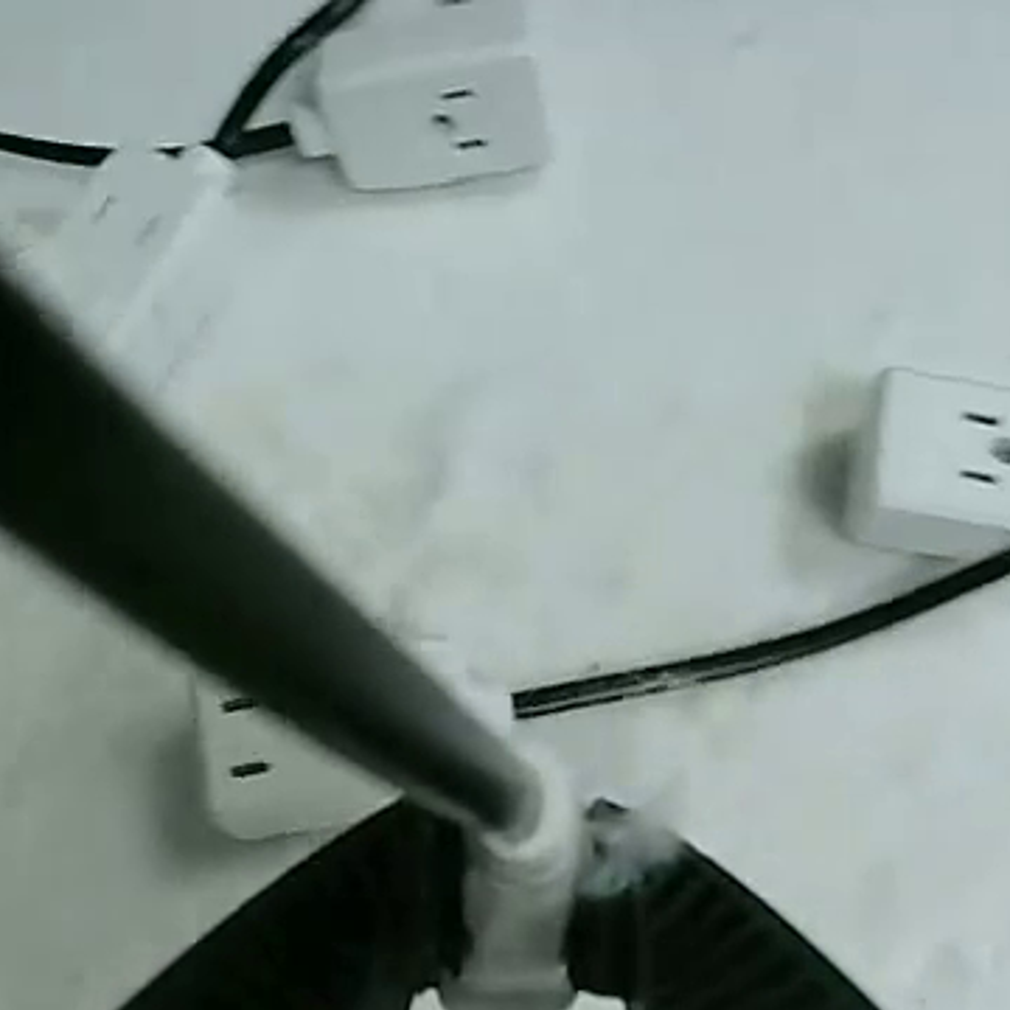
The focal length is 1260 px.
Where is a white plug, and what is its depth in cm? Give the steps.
Position in the image: (427, 99)
Edge pixels: (289, 119), (535, 76)
Size in pixels = sqrt((535 - 289)**2 + (119 - 76)**2) = 250 px
True size ~ 5.3 cm
Depth = focal length * true size / size in pixels = 1260 * 5.3 / 250 = 26.7 cm
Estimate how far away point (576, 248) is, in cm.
27.8
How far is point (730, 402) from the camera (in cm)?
26.3
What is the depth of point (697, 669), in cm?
24.1
